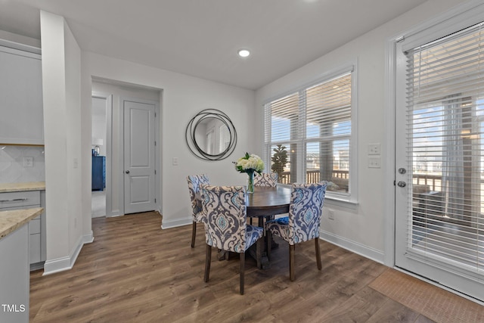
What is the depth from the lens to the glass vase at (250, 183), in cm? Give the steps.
Edge pixels: (250, 171), (250, 193)
True size across the view ≈ 27.6 cm
Size in the image = 193 - 171 = 22 px
Focal length ≈ 200 px
Depth = focal length × true size / size in the image = 200 × 27.6 / 22 = 250.9 cm
